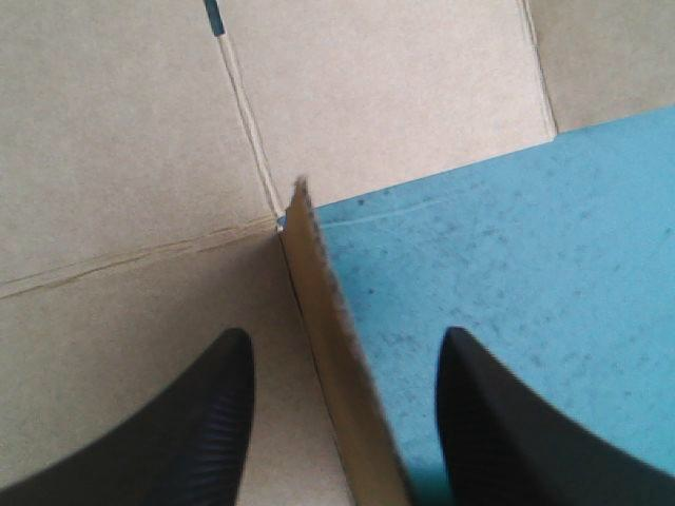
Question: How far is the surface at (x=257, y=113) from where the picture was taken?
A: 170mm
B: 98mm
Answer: A

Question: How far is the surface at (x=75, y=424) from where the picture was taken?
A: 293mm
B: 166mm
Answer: B

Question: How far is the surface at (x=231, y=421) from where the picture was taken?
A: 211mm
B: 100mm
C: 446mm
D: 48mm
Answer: B

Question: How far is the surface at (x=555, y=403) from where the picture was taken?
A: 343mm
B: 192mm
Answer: B

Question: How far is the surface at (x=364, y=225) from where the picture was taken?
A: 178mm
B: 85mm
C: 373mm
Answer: A

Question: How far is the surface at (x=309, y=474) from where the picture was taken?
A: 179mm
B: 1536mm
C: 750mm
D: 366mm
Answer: A

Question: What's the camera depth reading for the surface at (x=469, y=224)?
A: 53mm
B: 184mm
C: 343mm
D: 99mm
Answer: B

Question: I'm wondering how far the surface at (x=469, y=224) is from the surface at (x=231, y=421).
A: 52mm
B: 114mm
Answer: B

